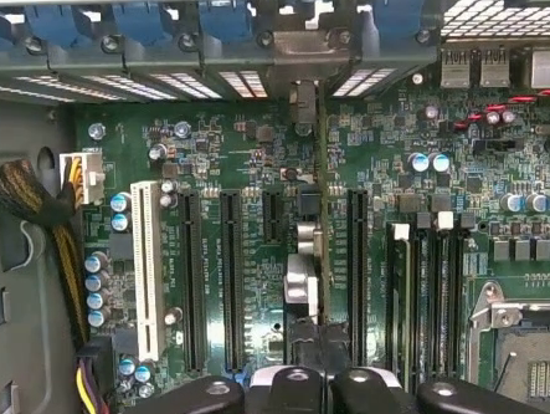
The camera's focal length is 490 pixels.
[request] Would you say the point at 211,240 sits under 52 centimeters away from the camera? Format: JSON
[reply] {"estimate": true}
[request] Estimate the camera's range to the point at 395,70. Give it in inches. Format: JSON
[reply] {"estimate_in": 5.6}
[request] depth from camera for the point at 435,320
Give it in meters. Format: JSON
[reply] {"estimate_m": 0.244}
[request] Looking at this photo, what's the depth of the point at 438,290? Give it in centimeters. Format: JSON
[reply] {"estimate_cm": 24.1}
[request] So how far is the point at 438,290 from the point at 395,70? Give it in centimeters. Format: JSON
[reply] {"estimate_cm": 13.6}
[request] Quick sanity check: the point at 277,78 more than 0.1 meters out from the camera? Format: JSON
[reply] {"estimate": true}
